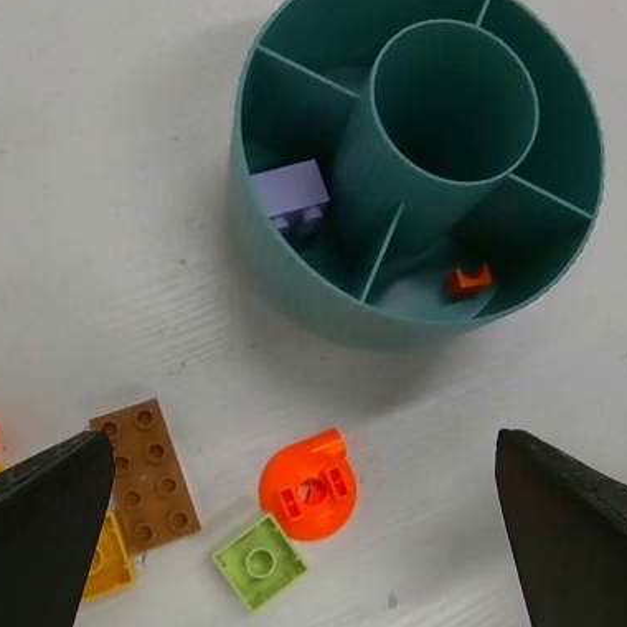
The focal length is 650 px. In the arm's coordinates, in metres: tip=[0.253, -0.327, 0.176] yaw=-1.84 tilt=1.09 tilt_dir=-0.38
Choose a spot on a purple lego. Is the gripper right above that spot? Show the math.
Purple lego: at (292, 195)
Going straight down, the gripper lands at: (240, 471)
Gap right in the image ~ 0.013 m
Gap up in the image ~ 0.111 m
Image right, in the arm's axes = (cos(yaw), sin(yaw)) = (cos(-1.84), sin(-1.84)) = (-0.266, -0.964)
Image up, in the arm's axes = (-sin(yaw), cos(yaw)) = (0.964, -0.266)
Move = gap right * image right + gap up * image up = 0.013 * (-0.266, -0.964) + 0.111 * (0.964, -0.266) = (0.104, -0.042) m
Goal = tip + move = (0.253, -0.327) + (0.104, -0.042) = (0.357, -0.369) m
Length of the move = sqrt(0.104**2 + (-0.042)**2) = 0.112 m
Lined up (within 0.02 m)? 0.112 >= 0.02, so no
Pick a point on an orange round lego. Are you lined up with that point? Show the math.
Orange round lego: at (311, 490)
Going straight down, the gripper lands at: (240, 471)
Gap right in the image ~ 0.032 m
Gap up in the image ~ -0.009 m
Image right, in the arm's axes = (cos(yaw), sin(yaw)) = (cos(-1.84), sin(-1.84)) = (-0.266, -0.964)
Image up, in the arm's axes = (-sin(yaw), cos(yaw)) = (0.964, -0.266)
Move = gap right * image right + gap up * image up = 0.032 * (-0.266, -0.964) + (-0.009) * (0.964, -0.266) = (-0.017, -0.028) m
Goal = tip + move = (0.253, -0.327) + (-0.017, -0.028) = (0.236, -0.355) m
Length of the move = sqrt((-0.017)**2 + (-0.028)**2) = 0.033 m
Lined up (within 0.02 m)? 0.033 >= 0.02, so no
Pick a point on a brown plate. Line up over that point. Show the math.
Brown plate: at (146, 471)
Going straight down, the gripper lands at: (240, 471)
Gap right in the image ~ -0.043 m
Gap up in the image ~ -0.001 m
Image right, in the arm's axes = (cos(yaw), sin(yaw)) = (cos(-1.84), sin(-1.84)) = (-0.266, -0.964)
Image up, in the arm's axes = (-sin(yaw), cos(yaw)) = (0.964, -0.266)
Move = gap right * image right + gap up * image up = -0.043 * (-0.266, -0.964) + (-0.001) * (0.964, -0.266) = (0.010, 0.042) m
Goal = tip + move = (0.253, -0.327) + (0.010, 0.042) = (0.263, -0.285) m
Length of the move = sqrt(0.010**2 + 0.042**2) = 0.043 m
Lined up already (within 0.02 m)? 0.043 >= 0.02, so no
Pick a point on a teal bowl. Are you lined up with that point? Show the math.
Teal bowl: at (287, 282)
Going straight down, the gripper lands at: (240, 471)
Gap right in the image ~ 0.011 m
Gap up in the image ~ 0.073 m
Image right, in the arm's axes = (cos(yaw), sin(yaw)) = (cos(-1.84), sin(-1.84)) = (-0.266, -0.964)
Image up, in the arm's axes = (-sin(yaw), cos(yaw)) = (0.964, -0.266)
Move = gap right * image right + gap up * image up = 0.011 * (-0.266, -0.964) + 0.073 * (0.964, -0.266) = (0.067, -0.030) m
Goal = tip + move = (0.253, -0.327) + (0.067, -0.030) = (0.320, -0.357) m
Length of the move = sqrt(0.067**2 + (-0.030)**2) = 0.073 m
Lined up (within 0.02 m)? 0.073 >= 0.02, so no
